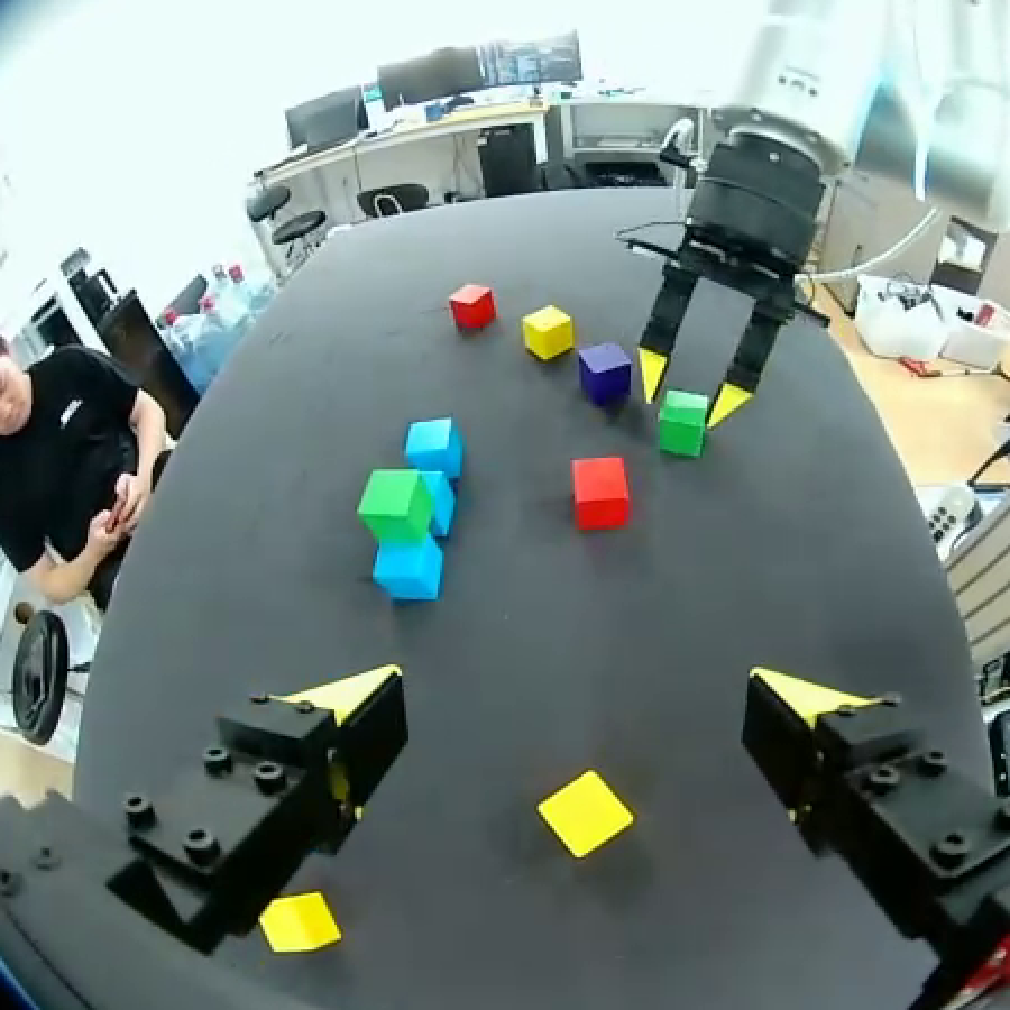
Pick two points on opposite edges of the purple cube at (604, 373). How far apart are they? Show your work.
True span ≈ 4.8 cm
Edges: (604, 344), (604, 407)
Apparent span = 407 - 344 = 63 px
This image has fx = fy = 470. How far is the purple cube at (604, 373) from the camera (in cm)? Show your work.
Depth = focal length · true span / apparent span = 470 · 4.8 / 63 = 35.8 cm
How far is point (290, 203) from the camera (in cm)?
238.0
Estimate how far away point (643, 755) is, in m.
0.21
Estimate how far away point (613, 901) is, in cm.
16.5
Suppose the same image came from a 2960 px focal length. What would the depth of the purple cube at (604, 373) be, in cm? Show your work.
Depth = focal length · true span / apparent span = 2960 · 4.8 / 63 = 225.5 cm
